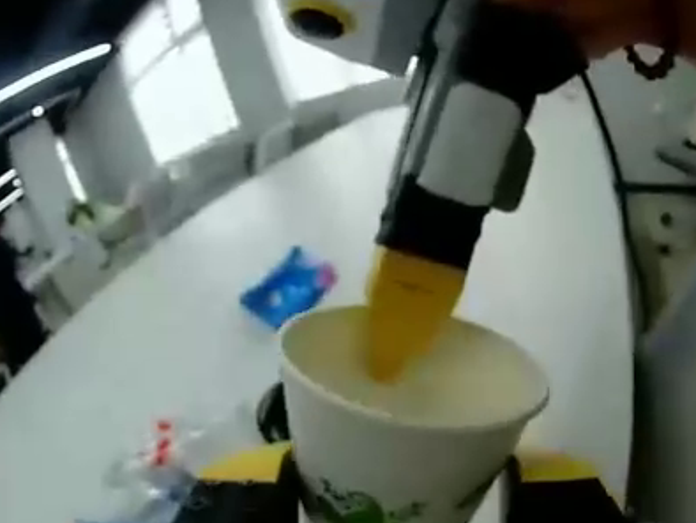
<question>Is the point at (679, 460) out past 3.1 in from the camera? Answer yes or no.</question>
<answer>Yes.</answer>
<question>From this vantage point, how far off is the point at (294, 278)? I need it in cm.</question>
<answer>The camera sees the point at (294, 278) at a depth of 47.8 cm.</answer>
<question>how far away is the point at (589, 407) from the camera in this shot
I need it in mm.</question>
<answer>Looking through the camera, the point at (589, 407) is about 206 mm away.</answer>
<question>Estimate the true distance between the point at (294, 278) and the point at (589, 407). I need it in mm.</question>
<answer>The Euclidean distance from the point at (294, 278) to the point at (589, 407) measures 368 mm.</answer>
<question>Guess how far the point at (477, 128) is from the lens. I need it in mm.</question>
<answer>The distance between the lens and the point at (477, 128) is 89 mm.</answer>
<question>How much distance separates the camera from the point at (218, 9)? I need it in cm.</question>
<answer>The point at (218, 9) appears at a camera distance of 254.9 cm.</answer>
